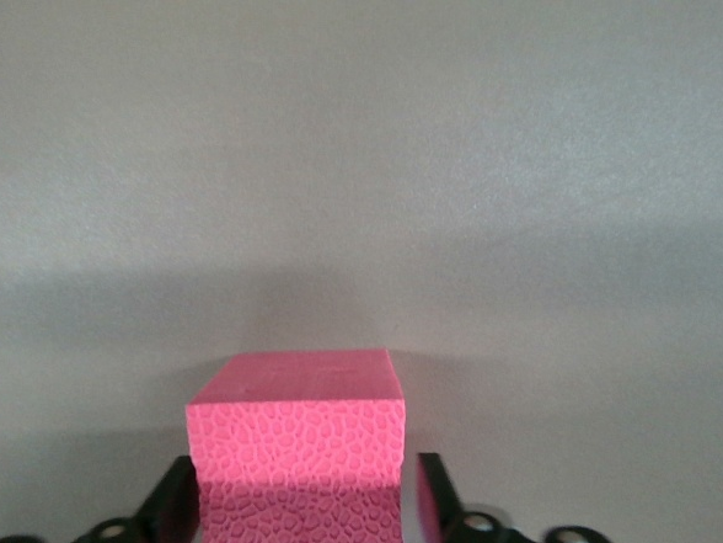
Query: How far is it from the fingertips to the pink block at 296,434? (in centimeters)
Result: 3.6 cm
